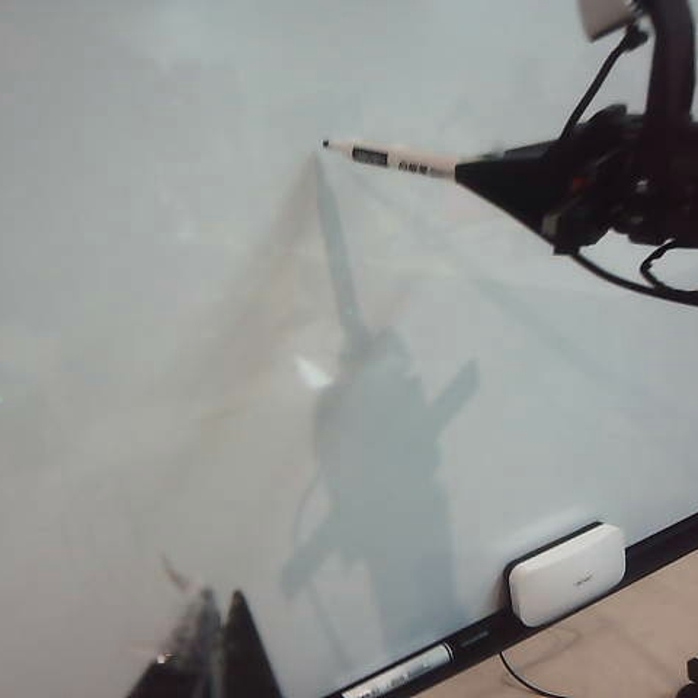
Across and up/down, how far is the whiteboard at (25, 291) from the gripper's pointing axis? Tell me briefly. It's 15.5 cm left and 8.9 cm down.
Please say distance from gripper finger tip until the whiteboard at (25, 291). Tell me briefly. I'd put it at 36.2 cm.
